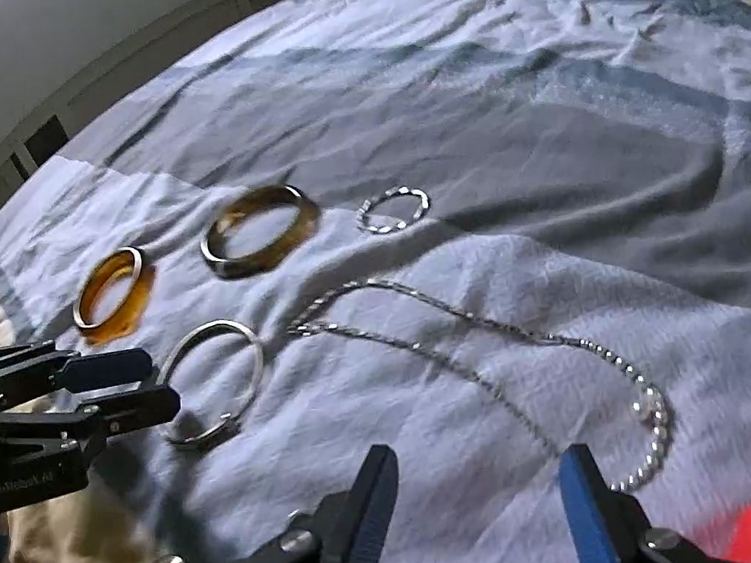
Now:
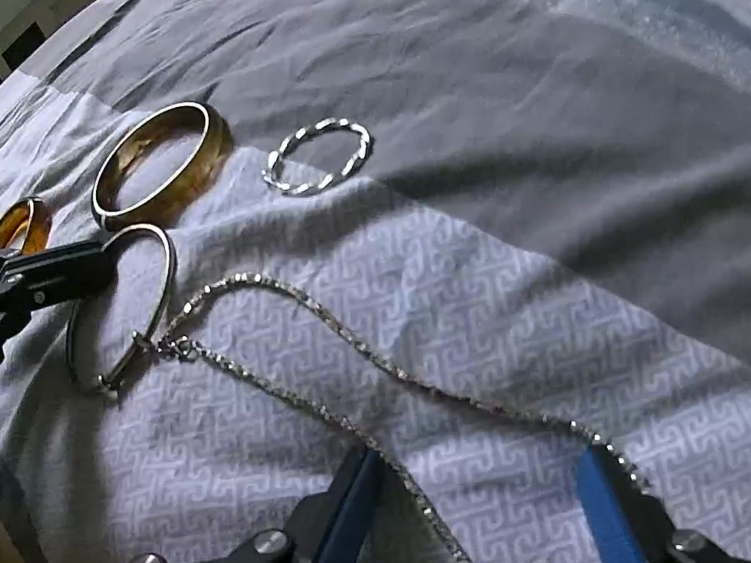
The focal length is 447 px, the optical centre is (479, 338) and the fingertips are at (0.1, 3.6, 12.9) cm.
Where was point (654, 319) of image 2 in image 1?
[622, 270]
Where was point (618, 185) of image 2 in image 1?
[590, 207]
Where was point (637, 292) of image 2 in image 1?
[608, 259]
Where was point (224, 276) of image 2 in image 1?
[340, 283]
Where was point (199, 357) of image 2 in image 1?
[324, 331]
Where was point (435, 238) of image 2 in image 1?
[481, 246]
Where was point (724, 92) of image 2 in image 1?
[660, 140]
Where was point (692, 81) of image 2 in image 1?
[636, 138]
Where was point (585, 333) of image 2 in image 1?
[580, 282]
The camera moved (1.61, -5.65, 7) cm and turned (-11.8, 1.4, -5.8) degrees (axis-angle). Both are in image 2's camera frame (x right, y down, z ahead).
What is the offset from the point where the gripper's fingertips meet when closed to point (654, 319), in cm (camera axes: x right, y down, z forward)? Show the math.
Match in image 1: (622, 270)
Lens distortion: small
Corrected for the turn = (622, 270) rotated by (11.8, -1.4, 5.8) degrees = (628, 188)
Disparity in y = 188 - 319 = -131 px
Pixels from centre = 188 - 338 = -150 px
Depth = (focal length × move down - pixels from centre × move ahead) / disparity = (447 × (-5.65) - (-150) × 7) / (-131) = (-2525.55 - (-1050)) / (-131) = -1475.55 / (-131) = 11.3 cm
Right of the camera ≈ 4.7 cm
Down from the camera ≈ -0.5 cm
From the fingertips = (right, down, depth) - fingertips = (4.7, -0.5, 11.3) - (0.1, 3.6, 12.9) = (4.6, -4.1, -1.6) cm
Between the fingers? no
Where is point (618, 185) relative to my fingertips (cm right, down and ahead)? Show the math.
Match in image 1: (590, 207)
Lens distortion: noticeable, but triangulation still works here
Corrected for the turn = (590, 207) rotated by (11.8, -1.4, 5.8) degrees = (606, 113)
Disparity in y = 113 - 185 = -72 px
Pixels from centre = 113 - 338 = -225 px
Depth = (focal length × move down - pixels from centre × move ahead) / disparity = (447 × (-5.65) - (-225) × 7) / (-72) = (-2525.55 - (-1575)) / (-72) = -950.55 / (-72) = 13.2 cm
Right of the camera ≈ 4.4 cm
Down from the camera ≈ -4.9 cm
From the fingertips = (right, down, depth) - fingertips = (4.4, -4.9, 13.2) - (0.1, 3.6, 12.9) = (4.3, -8.5, 0.3) cm
Between the fingers? no
